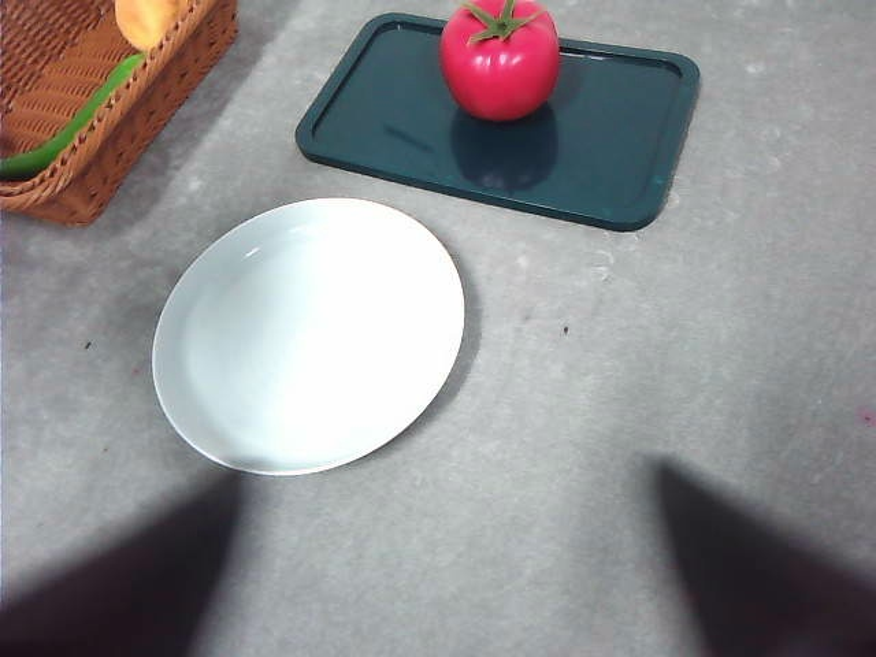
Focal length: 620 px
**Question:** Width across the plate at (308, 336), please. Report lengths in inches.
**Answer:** 7

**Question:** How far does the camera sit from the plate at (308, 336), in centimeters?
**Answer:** 38

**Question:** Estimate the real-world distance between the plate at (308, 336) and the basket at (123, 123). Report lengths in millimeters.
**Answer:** 217

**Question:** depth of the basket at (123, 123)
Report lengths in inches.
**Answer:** 17

